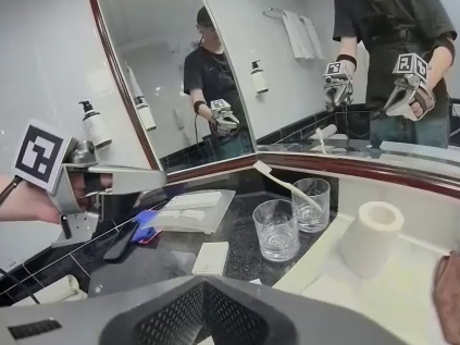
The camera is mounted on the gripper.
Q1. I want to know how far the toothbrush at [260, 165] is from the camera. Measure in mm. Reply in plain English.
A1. Along the camera's viewing axis, the toothbrush at [260, 165] is 303mm out.

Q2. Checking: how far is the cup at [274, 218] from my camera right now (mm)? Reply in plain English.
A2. From the lens, the cup at [274, 218] is about 305mm away.

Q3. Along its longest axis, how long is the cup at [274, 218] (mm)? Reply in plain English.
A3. The maximum extent of the cup at [274, 218] is roughly 119mm.

